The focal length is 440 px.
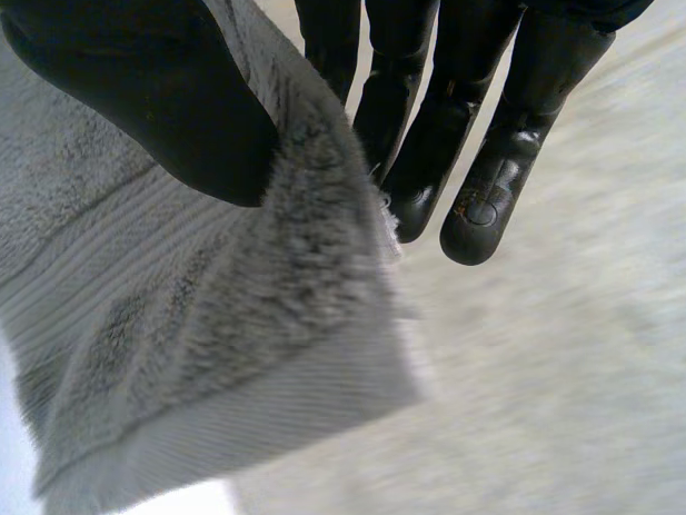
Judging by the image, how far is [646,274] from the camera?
1.821ft

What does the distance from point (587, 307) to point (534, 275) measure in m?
0.074

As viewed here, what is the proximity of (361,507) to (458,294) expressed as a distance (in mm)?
296

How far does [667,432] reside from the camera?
0.512m

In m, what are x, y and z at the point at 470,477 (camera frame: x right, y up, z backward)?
(0.155, -0.267, -0.533)

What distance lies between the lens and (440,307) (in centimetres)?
58.6

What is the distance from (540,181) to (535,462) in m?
0.359

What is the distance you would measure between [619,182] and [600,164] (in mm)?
35

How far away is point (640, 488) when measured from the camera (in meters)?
0.503

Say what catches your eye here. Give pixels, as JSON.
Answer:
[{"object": "towel", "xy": [197, 346]}]

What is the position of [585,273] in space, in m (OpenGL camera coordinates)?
(0.313, -0.020, -0.567)

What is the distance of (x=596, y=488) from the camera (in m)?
0.510

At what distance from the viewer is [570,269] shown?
0.571 m

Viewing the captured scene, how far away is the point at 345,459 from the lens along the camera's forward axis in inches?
22.04

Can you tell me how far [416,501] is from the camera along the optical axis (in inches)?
21.10
